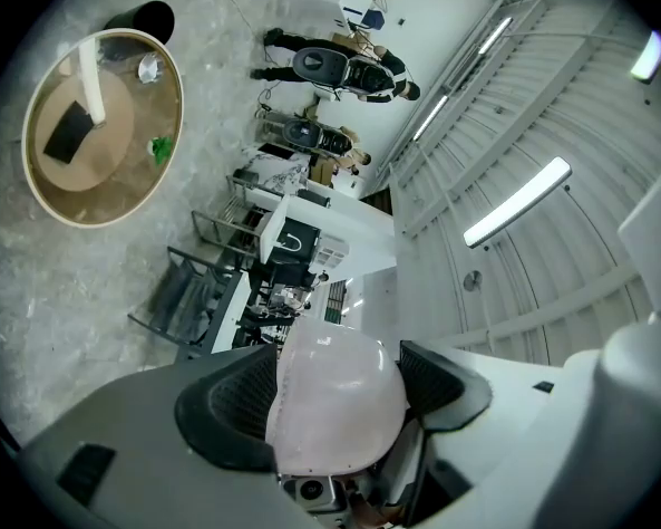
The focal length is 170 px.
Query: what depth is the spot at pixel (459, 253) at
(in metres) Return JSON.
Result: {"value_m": 1.81}
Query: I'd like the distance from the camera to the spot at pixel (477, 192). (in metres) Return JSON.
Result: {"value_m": 1.69}
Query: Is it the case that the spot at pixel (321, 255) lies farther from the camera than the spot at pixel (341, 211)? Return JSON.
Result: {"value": true}
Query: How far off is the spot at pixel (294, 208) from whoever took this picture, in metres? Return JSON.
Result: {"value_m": 2.26}
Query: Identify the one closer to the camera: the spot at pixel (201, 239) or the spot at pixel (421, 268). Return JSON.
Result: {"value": "spot at pixel (201, 239)"}
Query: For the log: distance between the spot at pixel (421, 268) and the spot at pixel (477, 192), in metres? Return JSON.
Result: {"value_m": 1.37}
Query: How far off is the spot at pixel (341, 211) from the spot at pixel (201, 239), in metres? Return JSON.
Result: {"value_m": 2.23}
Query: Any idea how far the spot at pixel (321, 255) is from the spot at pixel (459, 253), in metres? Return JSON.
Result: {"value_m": 3.04}
